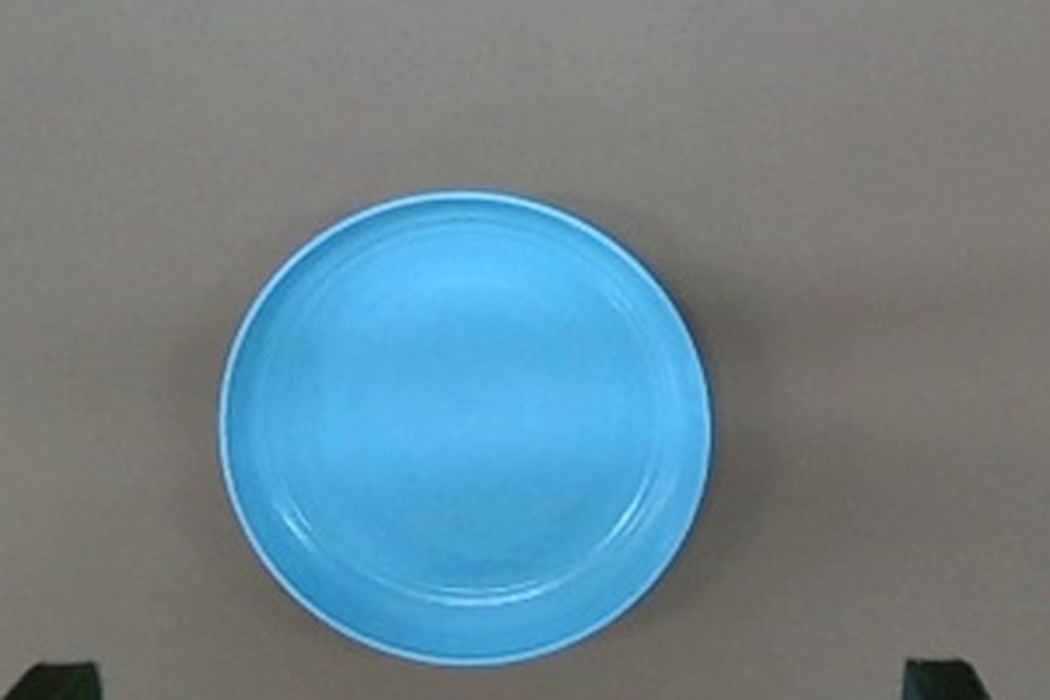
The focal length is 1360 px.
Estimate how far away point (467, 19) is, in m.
0.548
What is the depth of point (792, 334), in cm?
56.5
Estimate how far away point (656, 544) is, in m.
0.555
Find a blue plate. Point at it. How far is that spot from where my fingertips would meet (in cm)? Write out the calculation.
Where the fingertips would meet: at (506, 689), depth: about 16.4 cm
Blue plate: at (467, 421), depth: about 56.5 cm
Forward = object depth - fingertip depth = 56.5 - 16.4 = 40.1 cm
Right of the fingertips: about -4.1 cm
Down from the fingertips: about 4.0 cm
Distance = sqrt(forward^2 + right^2 + down^2) = sqrt(40.1^2 + (-4.1)^2 + 4.0^2) = 40.5 cm
